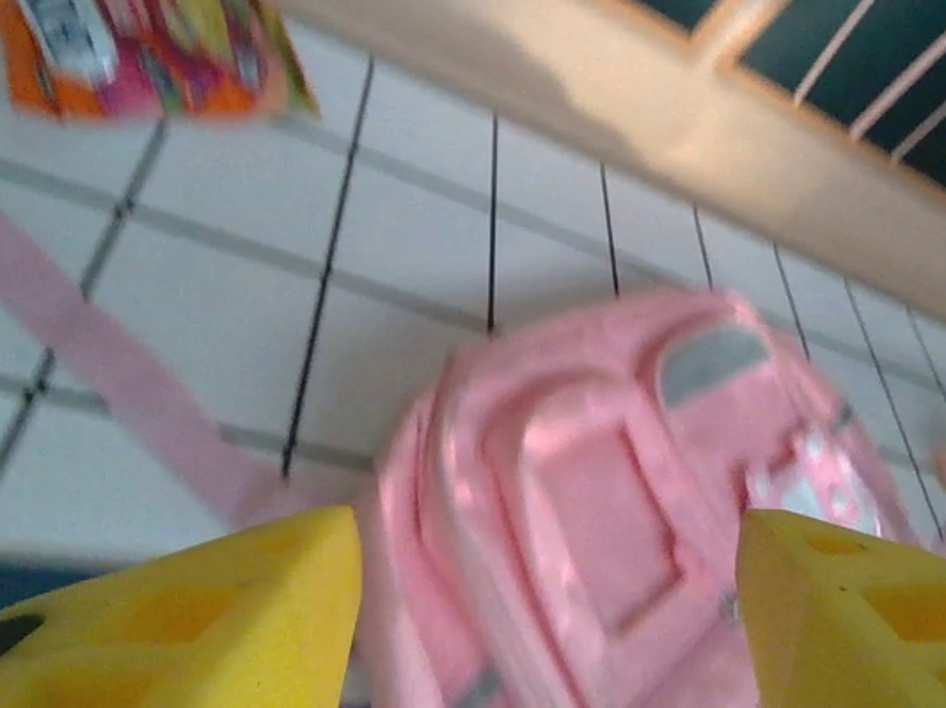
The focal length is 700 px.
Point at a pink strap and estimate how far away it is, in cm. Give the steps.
Pixel: (146, 398)
Edges: (100, 395), (144, 346)
Size in the image = sqrt((144 - 100)**2 + (395 - 346)**2) = 66 px
Actual size ~ 2.6 cm
Distance = focal length * actual size / size in the image = 700 * 2.6 / 66 = 27.6 cm
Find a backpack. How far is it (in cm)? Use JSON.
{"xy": [549, 520], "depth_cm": 27.8}
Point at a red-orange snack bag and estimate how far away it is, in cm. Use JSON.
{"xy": [110, 38], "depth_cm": 34.2}
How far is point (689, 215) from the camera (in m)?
0.614
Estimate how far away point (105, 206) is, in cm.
33.0
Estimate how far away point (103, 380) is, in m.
0.287
